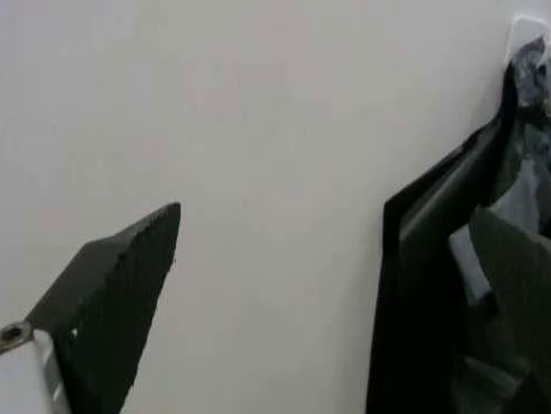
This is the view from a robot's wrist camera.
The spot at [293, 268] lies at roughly 449 mm from the camera.
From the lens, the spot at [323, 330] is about 460 mm away.
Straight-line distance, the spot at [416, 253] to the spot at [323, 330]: 135 mm.
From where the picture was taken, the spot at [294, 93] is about 426 mm away.
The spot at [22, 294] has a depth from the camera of 436 mm.
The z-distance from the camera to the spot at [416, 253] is 410 mm.
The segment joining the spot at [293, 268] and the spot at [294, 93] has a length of 155 mm.
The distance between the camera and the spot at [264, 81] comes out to 422 mm.
